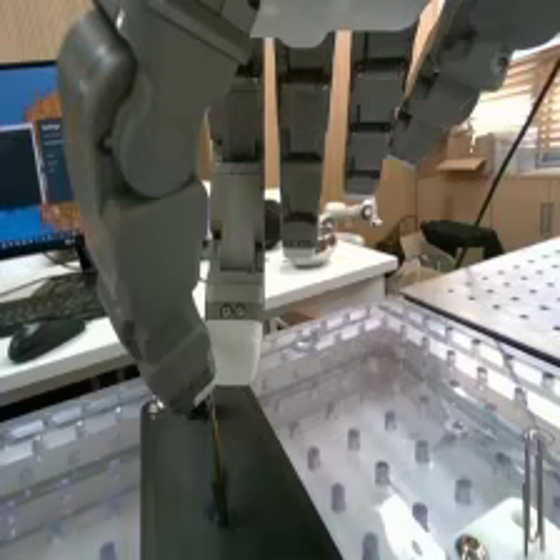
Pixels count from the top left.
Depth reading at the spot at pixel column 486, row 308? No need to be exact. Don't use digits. thirty centimetres
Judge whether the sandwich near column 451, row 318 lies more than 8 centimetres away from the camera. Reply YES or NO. no sandwich in view
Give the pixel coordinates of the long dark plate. column 226, row 488
